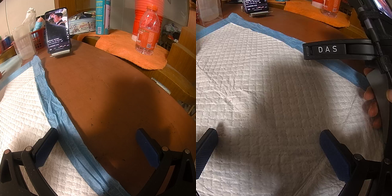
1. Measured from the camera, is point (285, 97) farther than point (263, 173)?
Yes.
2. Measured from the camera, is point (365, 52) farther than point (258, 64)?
No.
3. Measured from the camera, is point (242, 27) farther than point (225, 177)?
Yes.
